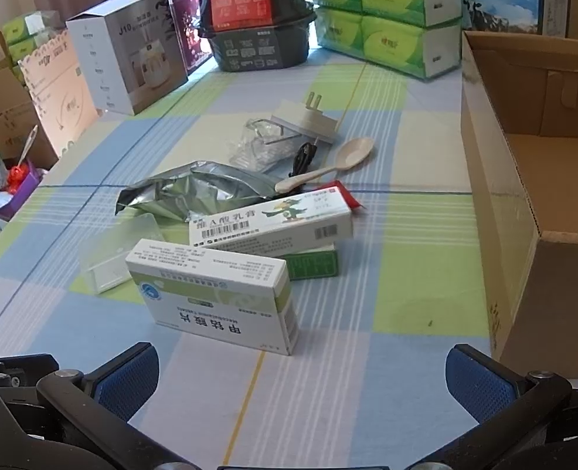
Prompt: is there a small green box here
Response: yes

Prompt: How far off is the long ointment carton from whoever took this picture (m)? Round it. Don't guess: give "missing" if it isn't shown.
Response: 0.34

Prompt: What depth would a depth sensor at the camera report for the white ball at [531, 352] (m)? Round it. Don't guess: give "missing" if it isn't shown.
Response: missing

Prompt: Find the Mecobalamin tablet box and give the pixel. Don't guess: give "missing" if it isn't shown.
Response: [221, 305]

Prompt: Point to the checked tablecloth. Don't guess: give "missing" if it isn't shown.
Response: [362, 305]

